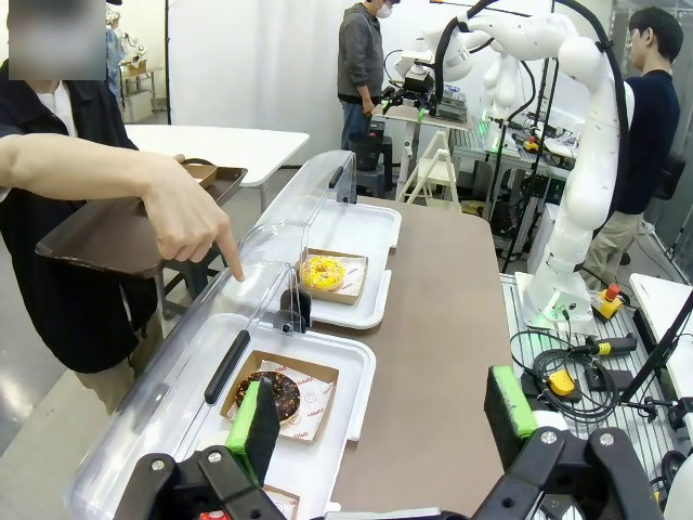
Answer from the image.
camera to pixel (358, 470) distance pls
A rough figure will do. The camera sees pixel (358, 470) at a depth of 0.48 metres.
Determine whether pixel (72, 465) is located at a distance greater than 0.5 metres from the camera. yes
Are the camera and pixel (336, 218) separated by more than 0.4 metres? yes
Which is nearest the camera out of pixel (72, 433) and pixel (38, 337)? When pixel (72, 433) and pixel (38, 337) are compared by distance to the camera, the closer is pixel (72, 433).
